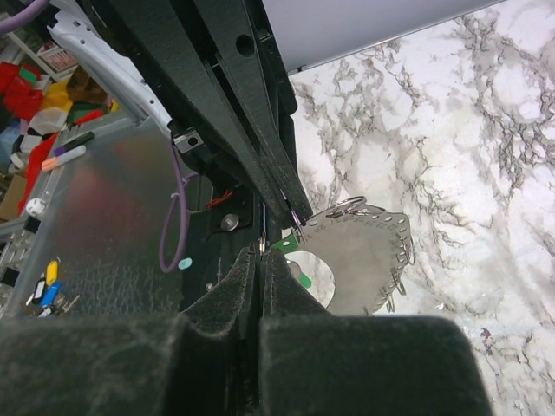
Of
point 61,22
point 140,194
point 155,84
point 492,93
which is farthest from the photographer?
point 140,194

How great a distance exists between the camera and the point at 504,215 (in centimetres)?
38.2

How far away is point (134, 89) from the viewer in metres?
0.432

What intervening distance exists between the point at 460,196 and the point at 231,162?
333mm

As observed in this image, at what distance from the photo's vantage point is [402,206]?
1.423ft

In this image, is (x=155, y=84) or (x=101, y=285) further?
(x=101, y=285)

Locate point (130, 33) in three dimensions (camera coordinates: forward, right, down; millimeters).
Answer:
(147, -65, -77)

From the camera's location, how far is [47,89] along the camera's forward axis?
213.8cm

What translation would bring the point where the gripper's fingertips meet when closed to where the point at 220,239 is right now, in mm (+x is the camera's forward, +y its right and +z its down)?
(363, -83, 24)

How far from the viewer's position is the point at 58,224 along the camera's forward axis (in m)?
0.689

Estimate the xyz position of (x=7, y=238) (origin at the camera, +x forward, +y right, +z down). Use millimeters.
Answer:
(728, -591, 61)

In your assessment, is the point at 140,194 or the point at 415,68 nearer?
the point at 415,68

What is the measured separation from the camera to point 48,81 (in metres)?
2.186

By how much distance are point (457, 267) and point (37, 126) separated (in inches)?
93.79

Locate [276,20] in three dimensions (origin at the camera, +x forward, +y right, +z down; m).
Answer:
(0.635, -0.007, -0.358)

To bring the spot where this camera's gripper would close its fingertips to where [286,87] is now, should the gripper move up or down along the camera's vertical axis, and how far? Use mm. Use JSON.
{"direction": "up", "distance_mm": 91}

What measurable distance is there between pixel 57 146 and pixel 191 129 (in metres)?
0.842

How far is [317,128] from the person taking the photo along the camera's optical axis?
1.844 ft

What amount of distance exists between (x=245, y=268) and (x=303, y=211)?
51 millimetres

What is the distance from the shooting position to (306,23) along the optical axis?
2.108 feet

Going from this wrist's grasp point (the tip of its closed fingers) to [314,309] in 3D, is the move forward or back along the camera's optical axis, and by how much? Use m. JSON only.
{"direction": "back", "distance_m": 0.070}

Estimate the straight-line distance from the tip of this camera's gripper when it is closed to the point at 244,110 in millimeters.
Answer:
65

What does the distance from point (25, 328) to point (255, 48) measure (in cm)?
14.3

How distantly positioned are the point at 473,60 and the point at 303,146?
0.292 meters

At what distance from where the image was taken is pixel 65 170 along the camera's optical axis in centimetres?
79.4

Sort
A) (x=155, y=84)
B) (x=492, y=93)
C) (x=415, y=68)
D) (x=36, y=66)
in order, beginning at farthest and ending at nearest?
(x=36, y=66)
(x=415, y=68)
(x=492, y=93)
(x=155, y=84)

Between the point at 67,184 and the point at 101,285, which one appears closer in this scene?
the point at 101,285
